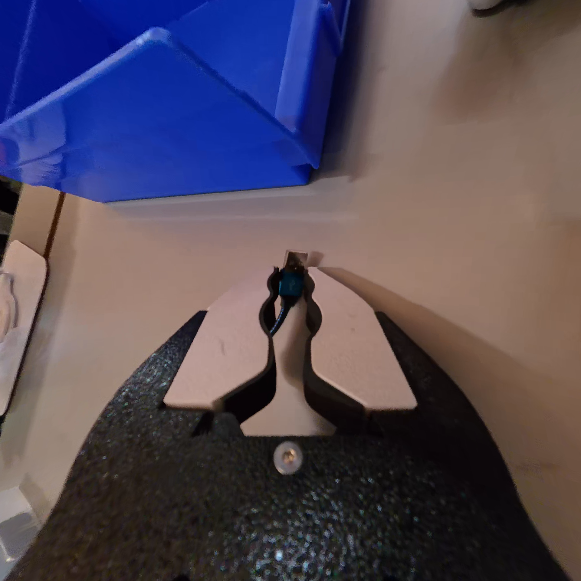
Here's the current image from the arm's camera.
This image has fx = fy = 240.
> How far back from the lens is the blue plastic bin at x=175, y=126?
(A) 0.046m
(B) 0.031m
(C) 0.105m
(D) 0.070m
C
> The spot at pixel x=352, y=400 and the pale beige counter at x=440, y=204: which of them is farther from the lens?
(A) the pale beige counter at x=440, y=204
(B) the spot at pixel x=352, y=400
A
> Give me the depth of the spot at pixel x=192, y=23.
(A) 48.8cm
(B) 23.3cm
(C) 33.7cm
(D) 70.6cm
B
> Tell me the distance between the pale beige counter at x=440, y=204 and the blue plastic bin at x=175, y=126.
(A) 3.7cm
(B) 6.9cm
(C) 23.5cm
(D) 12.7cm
D
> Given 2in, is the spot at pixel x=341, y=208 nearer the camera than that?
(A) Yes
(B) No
B
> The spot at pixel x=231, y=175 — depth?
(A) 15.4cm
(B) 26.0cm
A
